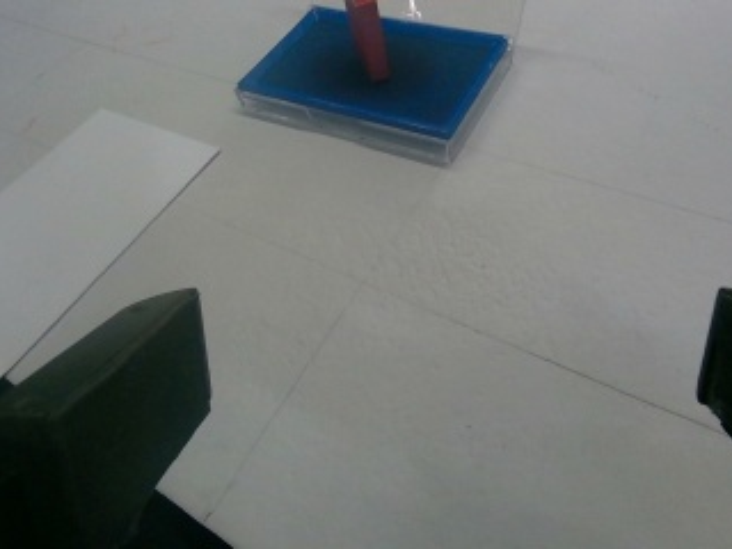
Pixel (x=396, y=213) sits 0.238 meters from the camera.
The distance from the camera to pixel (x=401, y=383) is 0.192 meters.
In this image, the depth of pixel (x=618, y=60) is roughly 0.269 meters.
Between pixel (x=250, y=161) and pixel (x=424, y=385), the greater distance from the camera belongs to pixel (x=250, y=161).
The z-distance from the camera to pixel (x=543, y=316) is 0.195 meters.
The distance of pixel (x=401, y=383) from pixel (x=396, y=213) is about 0.084 meters.
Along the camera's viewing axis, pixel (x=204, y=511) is 0.180 meters out.
